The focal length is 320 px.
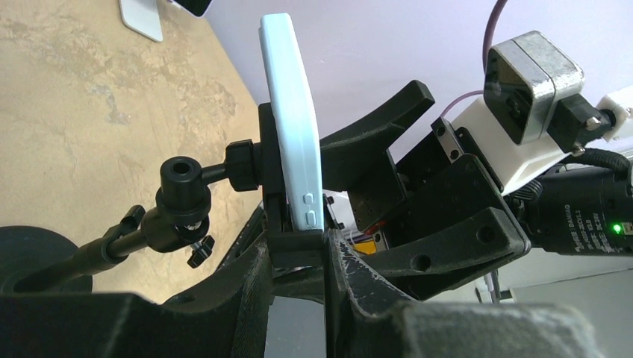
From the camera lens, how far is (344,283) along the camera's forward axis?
0.085 m

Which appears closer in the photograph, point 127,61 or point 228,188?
point 127,61

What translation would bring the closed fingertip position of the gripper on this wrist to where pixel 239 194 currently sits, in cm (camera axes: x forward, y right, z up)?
(43.8, -14.2, 0.3)

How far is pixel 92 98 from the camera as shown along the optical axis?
38.8 cm

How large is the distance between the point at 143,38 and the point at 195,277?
1.224 ft

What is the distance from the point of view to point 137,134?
1.415 ft

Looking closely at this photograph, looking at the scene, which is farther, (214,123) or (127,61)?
(214,123)

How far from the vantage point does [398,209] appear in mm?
216

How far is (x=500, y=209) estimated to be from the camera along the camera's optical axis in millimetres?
155

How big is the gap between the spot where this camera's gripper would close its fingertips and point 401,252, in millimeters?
52

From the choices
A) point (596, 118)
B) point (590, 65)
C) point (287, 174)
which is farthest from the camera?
point (590, 65)

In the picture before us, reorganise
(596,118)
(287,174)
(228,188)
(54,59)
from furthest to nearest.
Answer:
(228,188), (54,59), (596,118), (287,174)

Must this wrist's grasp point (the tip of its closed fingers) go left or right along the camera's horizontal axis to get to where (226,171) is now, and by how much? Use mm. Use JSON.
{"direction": "left", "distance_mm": 42}

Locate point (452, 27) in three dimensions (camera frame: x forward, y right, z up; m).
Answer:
(0.636, 0.263, 0.308)

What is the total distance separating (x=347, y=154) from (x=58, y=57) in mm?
376

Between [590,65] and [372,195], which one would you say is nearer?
[372,195]

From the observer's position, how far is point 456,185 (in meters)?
0.180

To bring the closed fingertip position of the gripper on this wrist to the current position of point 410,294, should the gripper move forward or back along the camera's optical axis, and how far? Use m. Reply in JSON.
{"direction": "forward", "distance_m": 0.028}

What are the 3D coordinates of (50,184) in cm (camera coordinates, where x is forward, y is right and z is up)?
(32.0, -27.3, -0.2)

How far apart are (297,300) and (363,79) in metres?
0.494

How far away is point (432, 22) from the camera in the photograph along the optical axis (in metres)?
0.638

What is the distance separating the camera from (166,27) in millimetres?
550

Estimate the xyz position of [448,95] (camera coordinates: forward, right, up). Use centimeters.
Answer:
(70.1, 27.9, 19.1)

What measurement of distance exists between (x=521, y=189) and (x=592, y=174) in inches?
1.49

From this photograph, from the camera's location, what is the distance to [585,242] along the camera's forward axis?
189mm

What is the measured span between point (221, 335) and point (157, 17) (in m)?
0.610

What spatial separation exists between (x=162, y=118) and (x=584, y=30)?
2.489 feet
